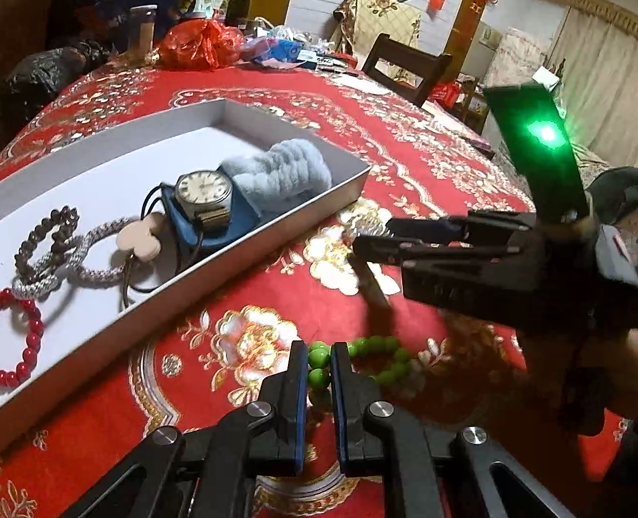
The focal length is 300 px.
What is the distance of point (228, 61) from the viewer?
602 mm

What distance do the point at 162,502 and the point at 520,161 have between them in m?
0.16

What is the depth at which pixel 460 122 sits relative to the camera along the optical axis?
2.26m

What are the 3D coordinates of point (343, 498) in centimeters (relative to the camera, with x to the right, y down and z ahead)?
(1.1, 10.6, 10.4)

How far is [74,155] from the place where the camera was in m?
0.20

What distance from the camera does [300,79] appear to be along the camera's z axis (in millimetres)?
604

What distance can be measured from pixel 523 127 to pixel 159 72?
72.7cm

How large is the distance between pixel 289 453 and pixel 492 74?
407.7 centimetres

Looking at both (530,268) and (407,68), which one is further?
(407,68)

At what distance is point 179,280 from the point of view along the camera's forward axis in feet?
0.43

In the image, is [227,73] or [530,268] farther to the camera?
[227,73]

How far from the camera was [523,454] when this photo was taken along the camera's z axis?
0.13 metres

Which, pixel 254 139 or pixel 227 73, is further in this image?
pixel 227 73

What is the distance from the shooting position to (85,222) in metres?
0.18

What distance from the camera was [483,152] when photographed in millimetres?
1667

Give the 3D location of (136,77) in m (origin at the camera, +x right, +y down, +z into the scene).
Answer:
(-0.391, -0.403, 0.482)

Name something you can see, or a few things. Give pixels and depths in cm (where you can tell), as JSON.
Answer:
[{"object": "white box", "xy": [75, 166], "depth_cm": 20.9}, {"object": "green bead bracelet", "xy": [382, 360]}]

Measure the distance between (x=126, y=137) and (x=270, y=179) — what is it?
0.18m
